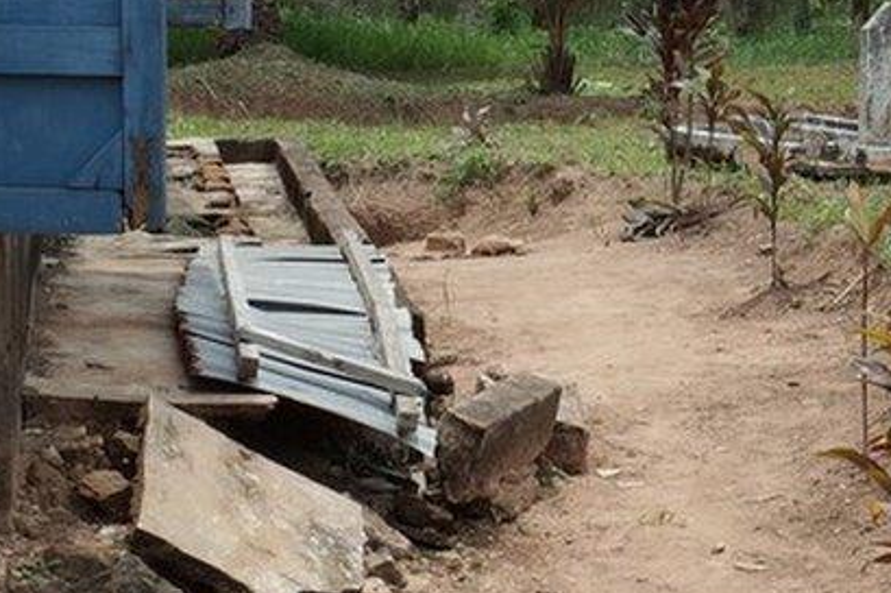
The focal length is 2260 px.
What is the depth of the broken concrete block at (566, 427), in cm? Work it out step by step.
Opposite edges: (577, 389), (555, 473)
Actual size: about 31.6 cm
Size in pixels = sqrt((577 - 555)^2 + (473 - 389)^2) = 87 px
Distance from the camera = focal length * actual size / size in pixels = 2260 * 31.6 / 87 = 820.9 cm
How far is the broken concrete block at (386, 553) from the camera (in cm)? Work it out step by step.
Opposite edges: (364, 507), (405, 588)
Actual size: about 27.8 cm
Size in pixels = sqrt((405 - 364)^2 + (588 - 507)^2) = 91 px
Distance from the camera = focal length * actual size / size in pixels = 2260 * 27.8 / 91 = 690.4 cm
